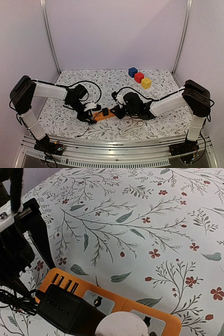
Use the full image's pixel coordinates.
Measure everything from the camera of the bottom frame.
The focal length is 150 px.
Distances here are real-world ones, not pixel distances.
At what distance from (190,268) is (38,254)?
0.779 feet

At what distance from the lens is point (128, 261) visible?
0.639 feet

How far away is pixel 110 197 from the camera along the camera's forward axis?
0.935ft

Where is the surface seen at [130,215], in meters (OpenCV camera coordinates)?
(0.029, -0.059, 0.243)

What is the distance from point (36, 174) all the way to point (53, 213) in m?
0.29

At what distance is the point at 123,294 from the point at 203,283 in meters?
0.09

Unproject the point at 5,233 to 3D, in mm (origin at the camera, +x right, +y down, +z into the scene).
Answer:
(-66, -13, 80)

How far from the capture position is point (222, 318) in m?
0.12

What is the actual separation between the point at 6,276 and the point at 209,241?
8.74 inches

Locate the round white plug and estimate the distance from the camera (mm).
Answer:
(121,333), 83 mm

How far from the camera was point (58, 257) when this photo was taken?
0.759ft

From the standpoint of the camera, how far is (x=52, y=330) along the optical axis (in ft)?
0.54

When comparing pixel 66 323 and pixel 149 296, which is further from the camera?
pixel 149 296

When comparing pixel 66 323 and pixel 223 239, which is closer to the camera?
pixel 66 323

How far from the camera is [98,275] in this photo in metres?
0.20

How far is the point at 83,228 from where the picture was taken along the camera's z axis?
25.4 cm

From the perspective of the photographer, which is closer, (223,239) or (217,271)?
(217,271)

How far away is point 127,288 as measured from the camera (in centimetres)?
17.4
